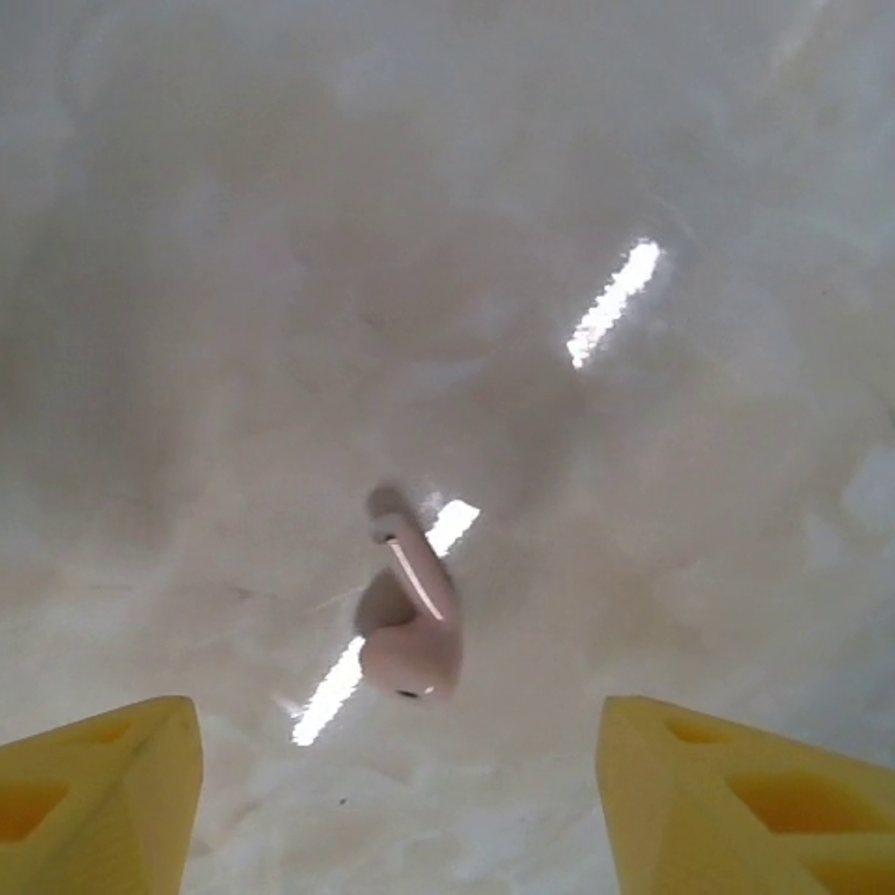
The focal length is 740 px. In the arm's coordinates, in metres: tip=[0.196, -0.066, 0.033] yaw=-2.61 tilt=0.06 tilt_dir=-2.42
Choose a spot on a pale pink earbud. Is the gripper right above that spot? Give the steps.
Pale pink earbud: at (409, 660)
Going straight down, the gripper lands at: (388, 601)
Offset right in the image ≈ 0.003 m
Offset up in the image ≈ -0.010 m
Image right, in the arm's axes = (cos(yaw), sin(yaw)) = (cos(-2.61), sin(-2.61)) = (-0.862, -0.507)
Image up, in the arm's axes = (-sin(yaw), cos(yaw)) = (0.507, -0.862)
Move = offset right × image right + offset up × image up = 0.003 × (-0.862, -0.507) + (-0.010) × (0.507, -0.862) = (-0.008, 0.007) m
Goal = tip + move = (0.196, -0.066) + (-0.008, 0.007) = (0.188, -0.059) m
Distance to move = √((-0.008)² + 0.007²) = 0.011 m
Lined up (within 0.02 m)? 0.011 < 0.02, so yes
